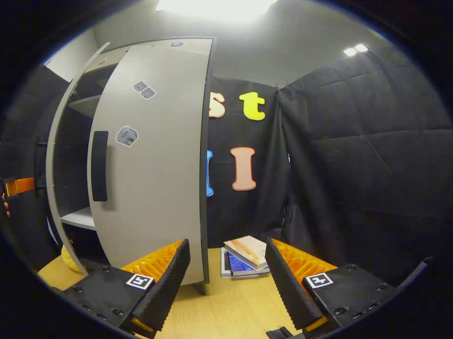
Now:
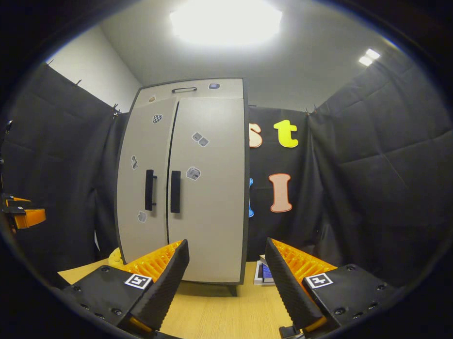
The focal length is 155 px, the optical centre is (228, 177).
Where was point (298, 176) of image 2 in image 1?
[263, 151]
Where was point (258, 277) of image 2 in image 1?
[225, 270]
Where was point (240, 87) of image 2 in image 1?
[207, 46]
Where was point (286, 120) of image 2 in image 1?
[254, 93]
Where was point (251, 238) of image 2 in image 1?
[211, 221]
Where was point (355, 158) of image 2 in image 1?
[331, 136]
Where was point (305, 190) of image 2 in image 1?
[271, 167]
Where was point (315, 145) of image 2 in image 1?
[284, 120]
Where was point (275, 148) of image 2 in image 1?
[238, 120]
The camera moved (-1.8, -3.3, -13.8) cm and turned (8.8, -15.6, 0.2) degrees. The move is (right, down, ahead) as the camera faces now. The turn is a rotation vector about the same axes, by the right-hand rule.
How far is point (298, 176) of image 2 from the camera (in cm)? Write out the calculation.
Match in image 1: (263, 151)
Lens distortion: too large to triangulate
Estimated depth ≈ 110.1 cm
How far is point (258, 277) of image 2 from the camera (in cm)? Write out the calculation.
Match in image 1: (225, 270)
Lens distortion: too large to triangulate
Estimated depth ≈ 62.0 cm
